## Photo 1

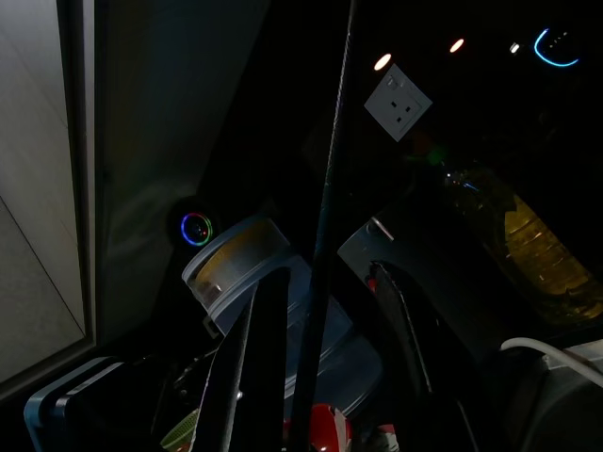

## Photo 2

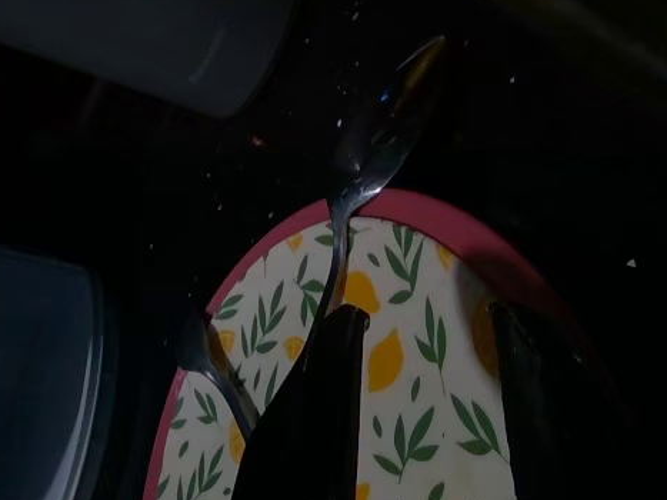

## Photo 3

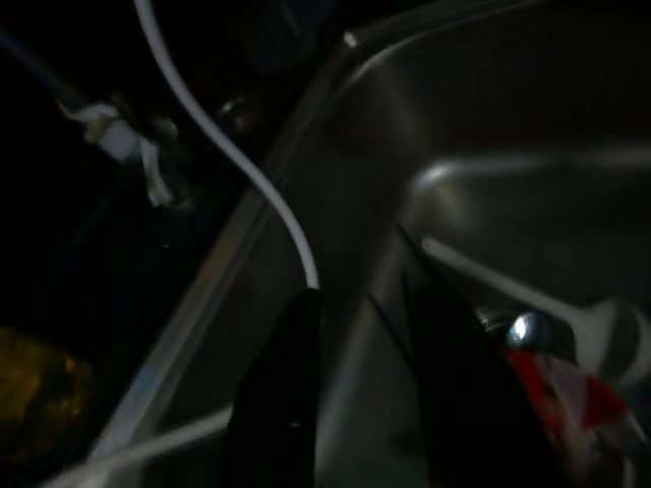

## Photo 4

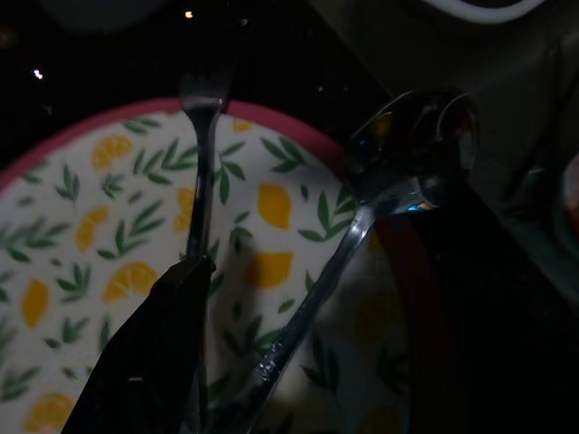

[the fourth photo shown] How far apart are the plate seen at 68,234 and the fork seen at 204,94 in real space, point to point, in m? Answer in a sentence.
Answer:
The actual distance between the plate seen at 68,234 and the fork seen at 204,94 is close to 0.087 m.
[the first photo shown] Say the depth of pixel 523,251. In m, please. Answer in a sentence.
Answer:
Pixel 523,251 lies at roughly 0.447 m from the camera.
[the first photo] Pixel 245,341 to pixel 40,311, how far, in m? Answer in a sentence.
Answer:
Pixel 245,341 and pixel 40,311 are 1.416 m apart.
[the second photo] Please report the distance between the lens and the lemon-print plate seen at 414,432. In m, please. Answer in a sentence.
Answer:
The lemon-print plate seen at 414,432 appears at a camera distance of 0.151 m.
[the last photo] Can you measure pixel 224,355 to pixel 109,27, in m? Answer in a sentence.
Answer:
Measured point to point, pixel 224,355 and pixel 109,27 are 0.200 m apart.
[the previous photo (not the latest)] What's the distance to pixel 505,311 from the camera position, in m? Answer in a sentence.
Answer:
The distance from the camera to pixel 505,311 is 0.403 m.
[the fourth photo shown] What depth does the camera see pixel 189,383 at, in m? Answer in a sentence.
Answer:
The camera depth at pixel 189,383 is 0.086 m.
